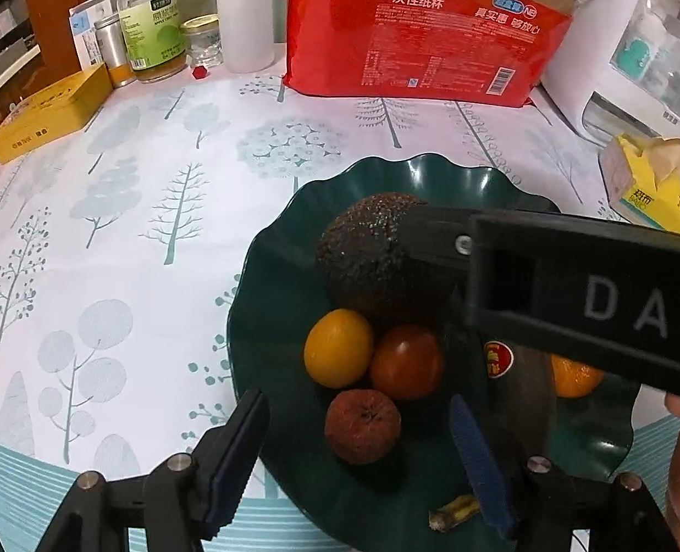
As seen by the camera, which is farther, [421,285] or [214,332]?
[214,332]

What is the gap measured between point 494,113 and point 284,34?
25.4 centimetres

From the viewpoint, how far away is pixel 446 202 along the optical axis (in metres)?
0.213

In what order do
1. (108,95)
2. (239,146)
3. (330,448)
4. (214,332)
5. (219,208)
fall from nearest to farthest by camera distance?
(330,448)
(214,332)
(219,208)
(239,146)
(108,95)

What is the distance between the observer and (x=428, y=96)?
1.008 feet

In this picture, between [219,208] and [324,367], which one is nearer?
[324,367]

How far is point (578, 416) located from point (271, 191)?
242mm

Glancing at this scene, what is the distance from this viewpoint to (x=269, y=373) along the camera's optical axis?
0.142 m

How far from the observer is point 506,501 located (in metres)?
0.059

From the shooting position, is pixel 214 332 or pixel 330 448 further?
pixel 214 332

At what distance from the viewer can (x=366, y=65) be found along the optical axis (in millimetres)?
264

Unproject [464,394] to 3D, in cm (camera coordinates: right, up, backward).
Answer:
(6.2, -5.9, -15.4)

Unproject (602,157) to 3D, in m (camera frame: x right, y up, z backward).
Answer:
(0.302, 0.150, -0.291)

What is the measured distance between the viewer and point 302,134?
0.263 meters

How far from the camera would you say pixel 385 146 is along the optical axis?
260 millimetres

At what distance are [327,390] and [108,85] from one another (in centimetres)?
46.2

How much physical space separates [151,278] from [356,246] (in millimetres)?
131

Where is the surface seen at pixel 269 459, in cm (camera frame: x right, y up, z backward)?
(-2.9, -7.2, -11.8)

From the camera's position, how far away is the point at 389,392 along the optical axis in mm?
139

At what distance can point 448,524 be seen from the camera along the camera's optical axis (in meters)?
0.112

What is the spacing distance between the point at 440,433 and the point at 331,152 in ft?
0.686

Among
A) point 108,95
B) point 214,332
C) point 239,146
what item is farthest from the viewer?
point 108,95
